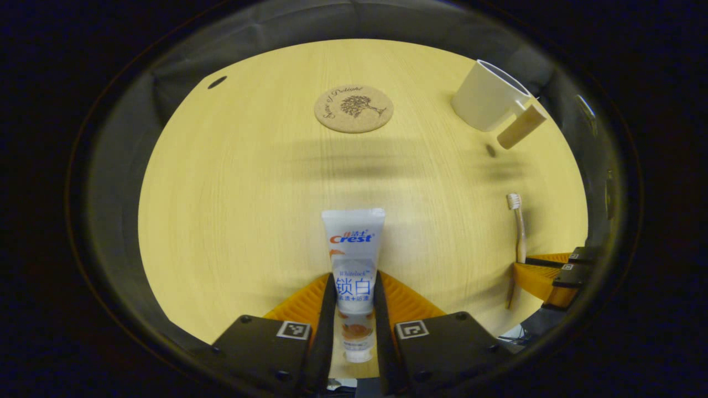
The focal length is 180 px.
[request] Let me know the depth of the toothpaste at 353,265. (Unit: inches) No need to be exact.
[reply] 4 in
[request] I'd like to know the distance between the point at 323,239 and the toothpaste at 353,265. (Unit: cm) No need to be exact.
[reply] 5 cm
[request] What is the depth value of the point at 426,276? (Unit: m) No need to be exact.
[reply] 0.14 m
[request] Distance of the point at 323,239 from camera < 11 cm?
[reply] no
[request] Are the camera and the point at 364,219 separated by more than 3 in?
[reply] yes
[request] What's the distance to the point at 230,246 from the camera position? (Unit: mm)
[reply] 146 mm
